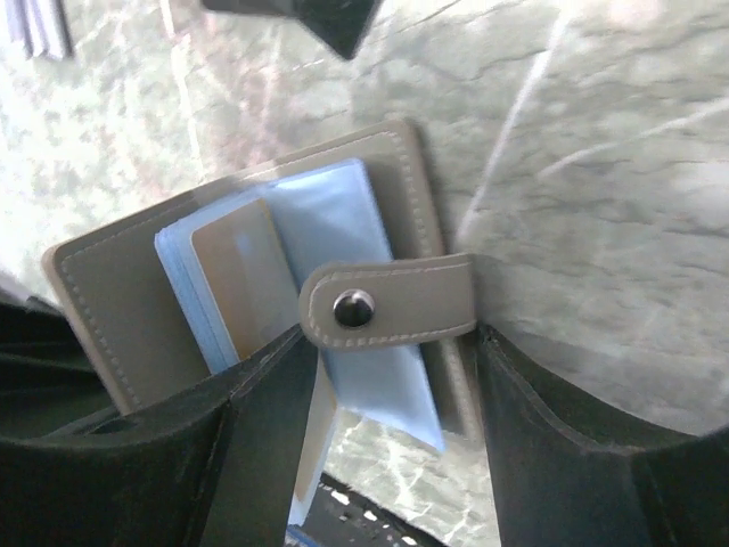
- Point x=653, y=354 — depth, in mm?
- 118 millimetres
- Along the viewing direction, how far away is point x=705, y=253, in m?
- 0.101 metres
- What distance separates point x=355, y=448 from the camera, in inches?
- 8.8 inches
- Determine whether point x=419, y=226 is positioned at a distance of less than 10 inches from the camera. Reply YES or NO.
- YES
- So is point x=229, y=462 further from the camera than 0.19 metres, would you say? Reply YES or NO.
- NO
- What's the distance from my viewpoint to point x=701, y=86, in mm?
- 90 millimetres
